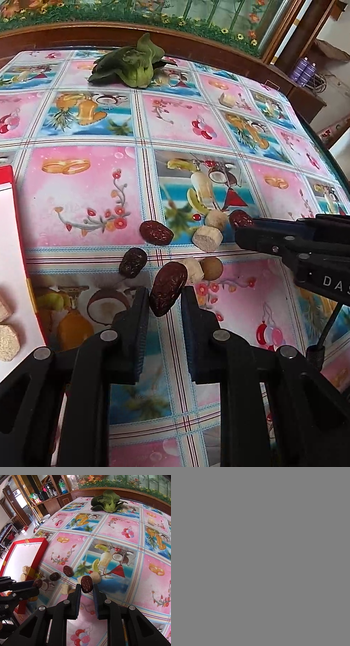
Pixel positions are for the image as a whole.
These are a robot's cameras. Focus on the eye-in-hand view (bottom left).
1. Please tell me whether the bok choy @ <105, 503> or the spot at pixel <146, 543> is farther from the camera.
bok choy @ <105, 503>
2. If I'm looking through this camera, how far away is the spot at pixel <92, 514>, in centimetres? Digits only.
30.9
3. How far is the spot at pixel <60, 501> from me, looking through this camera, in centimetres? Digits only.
108.6
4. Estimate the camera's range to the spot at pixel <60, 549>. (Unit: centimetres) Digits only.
23.7
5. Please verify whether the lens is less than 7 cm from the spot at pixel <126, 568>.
No
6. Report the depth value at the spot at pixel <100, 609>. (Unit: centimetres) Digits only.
6.8
